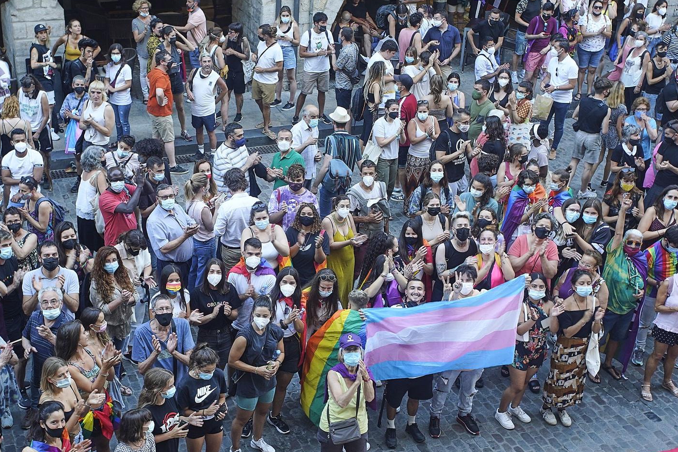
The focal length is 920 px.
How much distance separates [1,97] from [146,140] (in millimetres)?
3008

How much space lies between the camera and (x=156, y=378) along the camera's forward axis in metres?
6.76

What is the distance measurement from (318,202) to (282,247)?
7.42ft

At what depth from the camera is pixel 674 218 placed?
1024 centimetres

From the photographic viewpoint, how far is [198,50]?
49.5 ft

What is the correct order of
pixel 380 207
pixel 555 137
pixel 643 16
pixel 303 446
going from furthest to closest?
pixel 643 16, pixel 555 137, pixel 380 207, pixel 303 446

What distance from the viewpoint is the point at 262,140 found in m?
14.9

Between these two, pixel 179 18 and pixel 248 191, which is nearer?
pixel 248 191

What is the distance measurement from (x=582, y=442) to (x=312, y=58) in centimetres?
802

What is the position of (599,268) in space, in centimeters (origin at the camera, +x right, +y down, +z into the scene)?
(266, 44, 953)

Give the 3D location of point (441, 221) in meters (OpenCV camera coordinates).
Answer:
(1.08, -0.05, 9.76)

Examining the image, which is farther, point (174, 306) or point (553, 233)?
point (553, 233)

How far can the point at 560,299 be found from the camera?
29.5 ft

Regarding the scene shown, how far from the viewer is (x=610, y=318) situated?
958 cm

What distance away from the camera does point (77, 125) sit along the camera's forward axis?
11.9 meters

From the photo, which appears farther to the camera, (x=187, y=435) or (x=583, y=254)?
(x=583, y=254)

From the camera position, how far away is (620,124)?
13.0m

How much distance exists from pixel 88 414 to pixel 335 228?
336 cm

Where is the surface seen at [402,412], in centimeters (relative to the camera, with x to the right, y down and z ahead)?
(63, 187, 920)

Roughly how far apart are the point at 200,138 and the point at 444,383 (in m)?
6.66

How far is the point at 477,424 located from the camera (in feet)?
29.8

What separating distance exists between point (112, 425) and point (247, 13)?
477 inches

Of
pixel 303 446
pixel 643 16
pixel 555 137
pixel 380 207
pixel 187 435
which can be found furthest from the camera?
pixel 643 16
